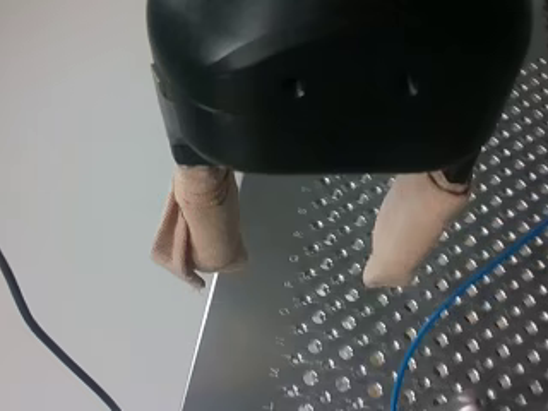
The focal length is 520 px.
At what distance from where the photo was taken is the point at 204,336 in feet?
1.08

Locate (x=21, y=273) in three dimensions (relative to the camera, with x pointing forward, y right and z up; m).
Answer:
(0.351, -0.169, -0.045)

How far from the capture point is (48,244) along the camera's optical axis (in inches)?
14.32

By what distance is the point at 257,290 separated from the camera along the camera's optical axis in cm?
34.9

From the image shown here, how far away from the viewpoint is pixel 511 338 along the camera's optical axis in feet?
1.12

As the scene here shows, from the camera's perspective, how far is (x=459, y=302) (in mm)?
353

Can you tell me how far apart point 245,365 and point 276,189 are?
0.444 ft

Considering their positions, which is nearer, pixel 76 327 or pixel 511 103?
pixel 76 327

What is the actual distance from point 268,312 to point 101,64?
282 mm

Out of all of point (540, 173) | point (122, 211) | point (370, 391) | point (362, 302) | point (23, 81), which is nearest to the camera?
point (370, 391)

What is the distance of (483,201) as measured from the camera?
40.0cm

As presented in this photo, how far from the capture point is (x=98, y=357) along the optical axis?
32.1 centimetres

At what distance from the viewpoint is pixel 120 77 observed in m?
0.47

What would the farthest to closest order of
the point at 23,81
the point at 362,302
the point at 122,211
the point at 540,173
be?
the point at 23,81, the point at 540,173, the point at 122,211, the point at 362,302

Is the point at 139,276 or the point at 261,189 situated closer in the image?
the point at 139,276

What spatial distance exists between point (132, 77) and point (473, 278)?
0.33m

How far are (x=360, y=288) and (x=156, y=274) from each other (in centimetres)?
13.9

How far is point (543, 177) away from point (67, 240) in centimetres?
36.6

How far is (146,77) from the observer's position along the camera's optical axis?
46.4 cm

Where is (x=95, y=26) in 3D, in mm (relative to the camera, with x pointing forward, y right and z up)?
(507, -171, 171)

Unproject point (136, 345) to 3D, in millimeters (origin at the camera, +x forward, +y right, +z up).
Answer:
(326, -87, -88)

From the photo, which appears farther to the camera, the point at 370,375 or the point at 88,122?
the point at 88,122

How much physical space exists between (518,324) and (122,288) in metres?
0.27
